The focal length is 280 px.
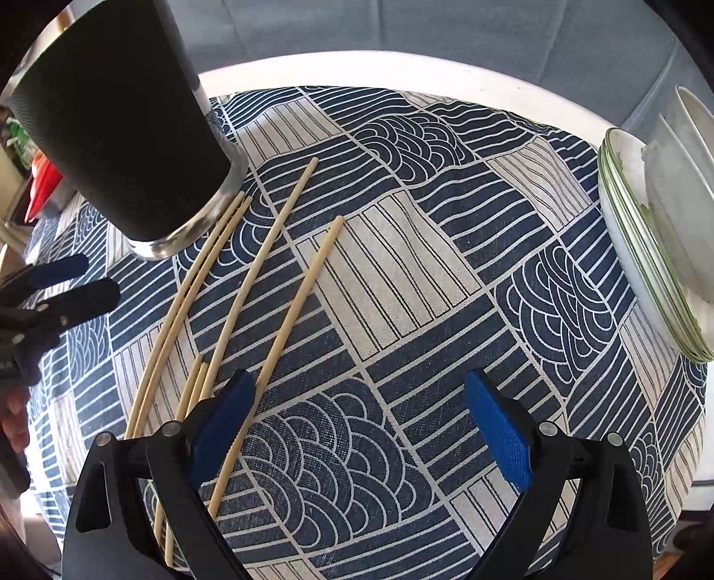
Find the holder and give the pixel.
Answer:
(120, 130)

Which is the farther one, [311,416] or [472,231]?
[472,231]

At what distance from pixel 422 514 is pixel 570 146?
0.980 ft

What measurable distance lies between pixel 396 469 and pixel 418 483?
13 mm

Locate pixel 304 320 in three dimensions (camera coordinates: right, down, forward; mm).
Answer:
(-25, 11, 131)

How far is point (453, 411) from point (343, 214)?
0.387 feet

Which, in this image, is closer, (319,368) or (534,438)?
(534,438)

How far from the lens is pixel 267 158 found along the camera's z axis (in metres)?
0.175

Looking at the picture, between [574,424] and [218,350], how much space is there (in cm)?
19.1

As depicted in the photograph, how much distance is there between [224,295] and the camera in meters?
0.139

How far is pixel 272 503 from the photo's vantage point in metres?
0.099

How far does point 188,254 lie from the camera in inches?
5.97

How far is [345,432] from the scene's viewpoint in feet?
0.364

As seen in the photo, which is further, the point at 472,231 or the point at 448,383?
the point at 472,231

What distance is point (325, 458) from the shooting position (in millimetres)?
107

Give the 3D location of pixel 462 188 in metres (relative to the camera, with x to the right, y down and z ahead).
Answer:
(0.067, -0.068, 0.154)

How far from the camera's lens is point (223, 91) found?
24.5 centimetres

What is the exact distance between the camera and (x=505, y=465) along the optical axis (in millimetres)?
69
